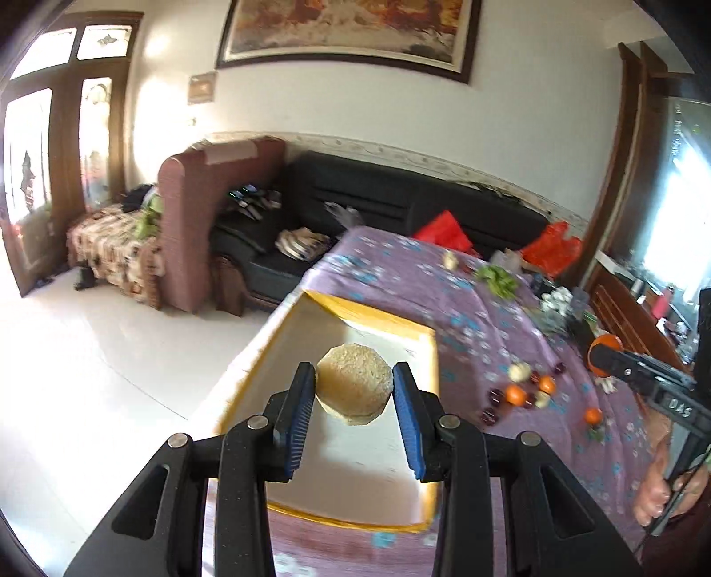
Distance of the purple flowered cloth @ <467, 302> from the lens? The purple flowered cloth @ <467, 302> sits about 594 millimeters away.
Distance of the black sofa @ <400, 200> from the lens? The black sofa @ <400, 200> sits about 1520 millimeters away.
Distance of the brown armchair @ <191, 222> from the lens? The brown armchair @ <191, 222> sits about 1091 millimeters away.
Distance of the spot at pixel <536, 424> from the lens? The spot at pixel <536, 424> sits about 337 millimeters away.
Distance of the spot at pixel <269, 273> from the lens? The spot at pixel <269, 273> sits about 1239 millimeters away.
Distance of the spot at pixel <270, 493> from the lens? The spot at pixel <270, 493> sits about 214 millimeters away.
